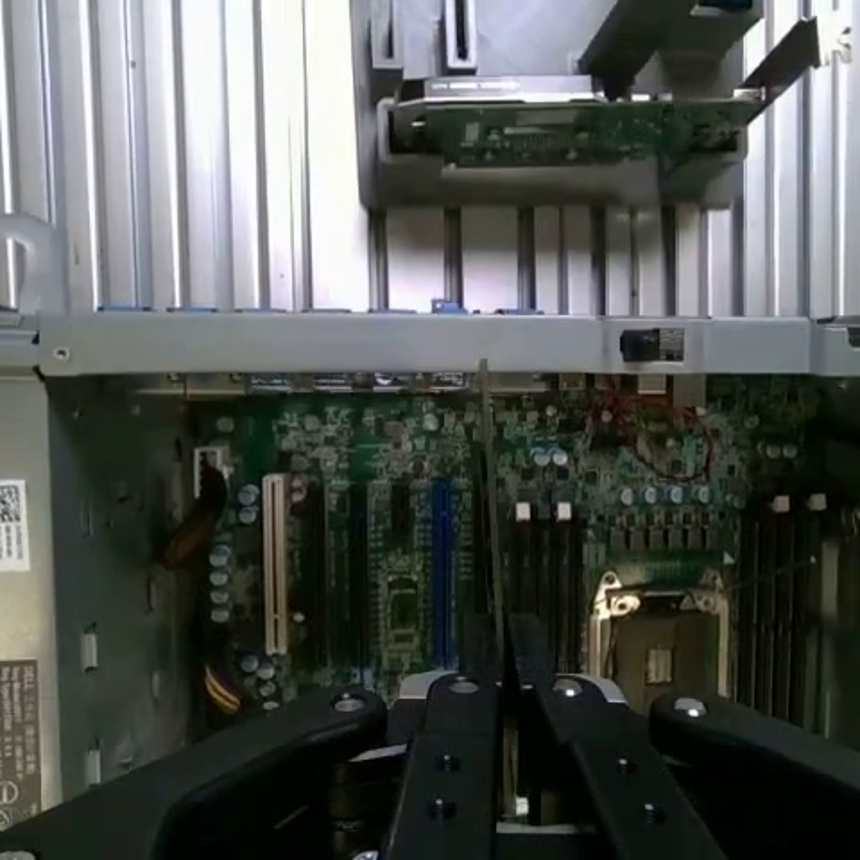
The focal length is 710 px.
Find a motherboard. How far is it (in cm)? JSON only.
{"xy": [395, 515], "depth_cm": 35.1}
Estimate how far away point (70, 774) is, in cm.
20.9
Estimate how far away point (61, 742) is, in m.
0.204
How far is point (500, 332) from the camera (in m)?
0.206
